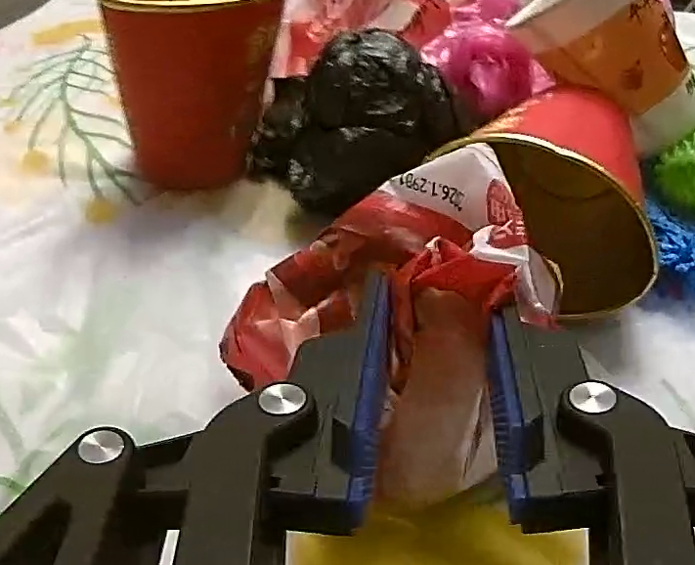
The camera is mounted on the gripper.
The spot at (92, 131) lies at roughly 9.9in from the camera.
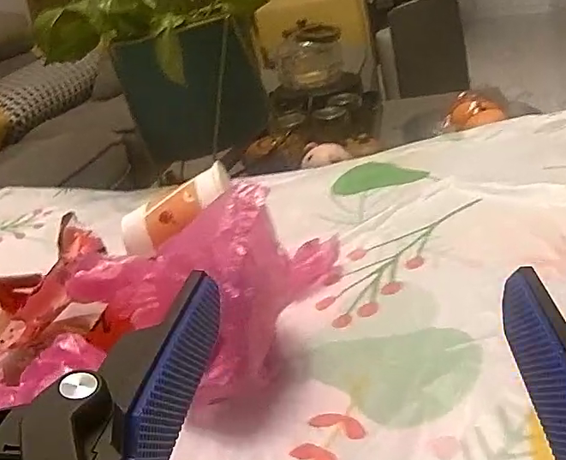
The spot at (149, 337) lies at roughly 3.9in from the camera.
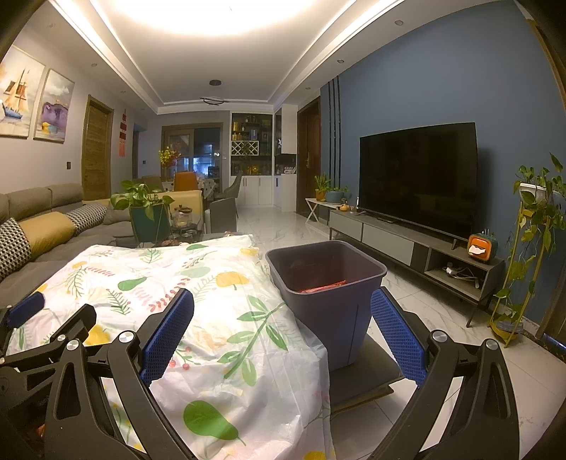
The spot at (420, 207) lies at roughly 62.6in from the camera.
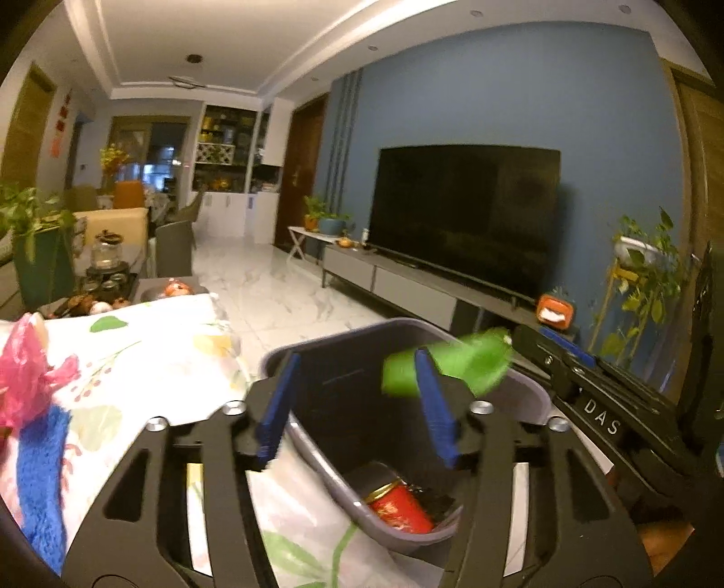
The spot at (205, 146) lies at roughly 143.3in from the camera.
